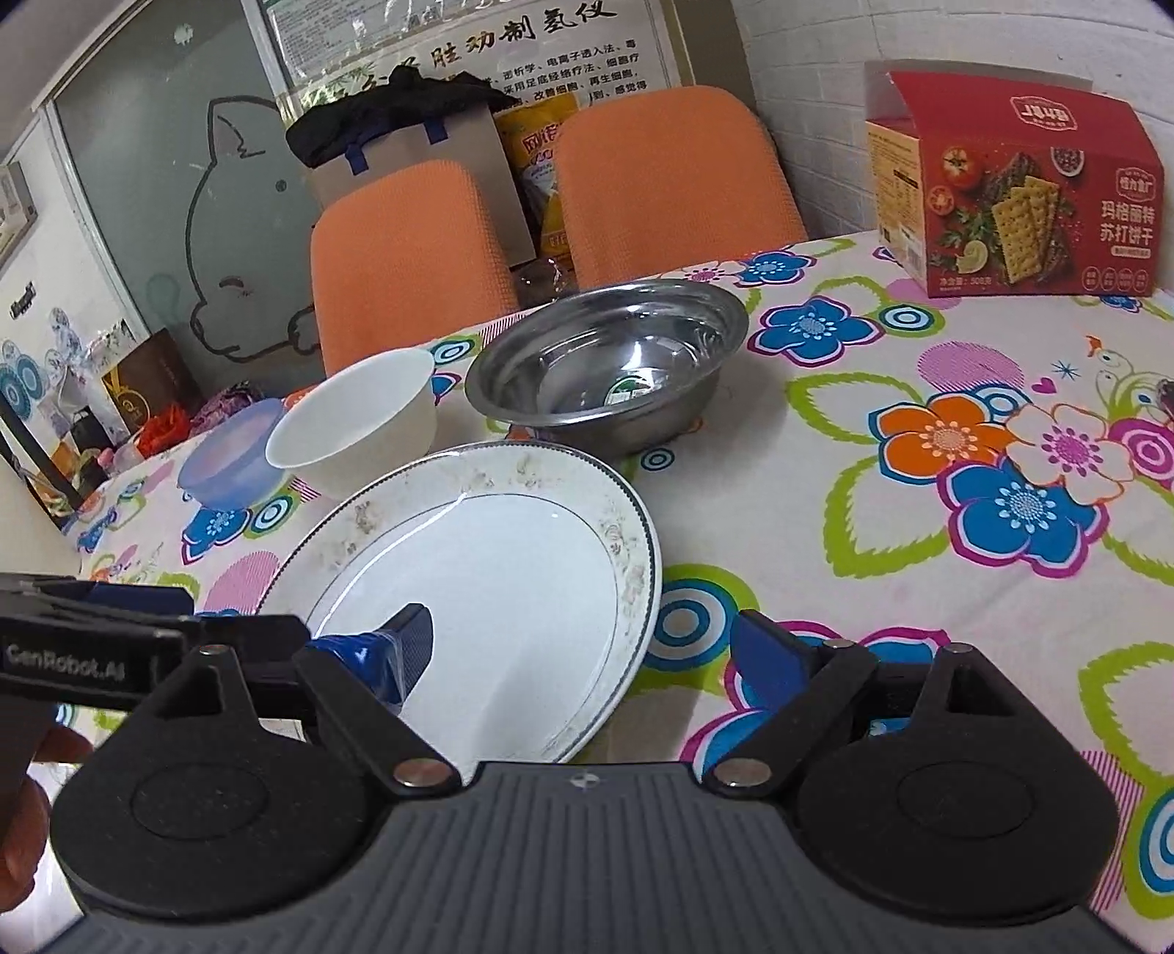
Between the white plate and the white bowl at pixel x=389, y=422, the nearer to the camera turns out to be the white plate.
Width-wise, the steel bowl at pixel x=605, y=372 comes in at 12.8 cm.
